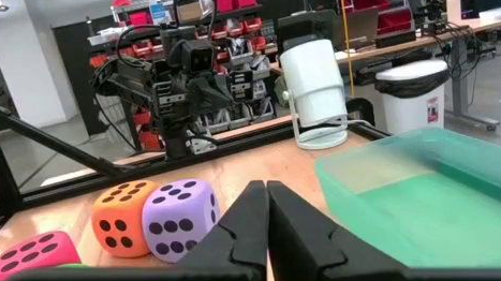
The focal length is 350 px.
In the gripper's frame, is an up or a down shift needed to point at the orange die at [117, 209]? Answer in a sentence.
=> In the end effector's frame, the vertical direction toward the orange die at [117, 209] is down.
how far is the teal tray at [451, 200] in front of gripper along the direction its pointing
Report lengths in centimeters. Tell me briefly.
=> Something like 27.0 cm.
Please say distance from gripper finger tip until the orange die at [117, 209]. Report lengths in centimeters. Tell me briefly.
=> Something like 36.9 cm.
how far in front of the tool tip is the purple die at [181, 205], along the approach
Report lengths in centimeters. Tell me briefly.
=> About 25.3 cm.
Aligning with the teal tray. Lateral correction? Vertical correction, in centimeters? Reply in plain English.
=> Needs 25.7 cm right and 16.3 cm down to point at the teal tray.
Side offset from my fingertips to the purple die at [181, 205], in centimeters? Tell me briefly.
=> Estimate: 6.6 cm left.
